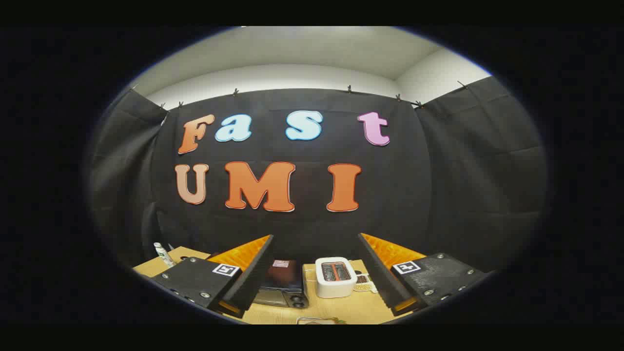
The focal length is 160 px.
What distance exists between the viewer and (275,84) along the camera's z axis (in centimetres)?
128.9

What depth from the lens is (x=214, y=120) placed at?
831mm

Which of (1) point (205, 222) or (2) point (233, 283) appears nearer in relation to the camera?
(2) point (233, 283)

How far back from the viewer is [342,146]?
2.877ft

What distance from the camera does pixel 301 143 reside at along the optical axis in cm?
86.1

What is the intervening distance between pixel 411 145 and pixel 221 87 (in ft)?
6.24

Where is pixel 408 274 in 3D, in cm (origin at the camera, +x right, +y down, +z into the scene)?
(5.4, 6.2, 6.6)

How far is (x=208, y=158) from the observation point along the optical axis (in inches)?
32.15

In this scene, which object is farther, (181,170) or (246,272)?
(181,170)

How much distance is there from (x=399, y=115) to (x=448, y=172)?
569 millimetres

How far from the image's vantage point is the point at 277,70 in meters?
1.31

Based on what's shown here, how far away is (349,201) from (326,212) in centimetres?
14.4

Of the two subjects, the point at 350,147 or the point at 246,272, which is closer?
the point at 246,272

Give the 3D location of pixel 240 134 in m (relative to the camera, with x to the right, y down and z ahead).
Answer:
(-0.456, -0.325, 0.843)

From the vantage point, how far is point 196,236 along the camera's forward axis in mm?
780

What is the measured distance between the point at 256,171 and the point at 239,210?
27.2cm

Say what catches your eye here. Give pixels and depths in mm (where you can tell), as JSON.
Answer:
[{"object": "white bottle", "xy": [163, 254]}, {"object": "toaster oven", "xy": [282, 287]}, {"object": "white pop-up toaster", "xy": [335, 277], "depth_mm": 443}, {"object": "wooden table", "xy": [351, 309]}]

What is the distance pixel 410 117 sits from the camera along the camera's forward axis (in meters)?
0.94
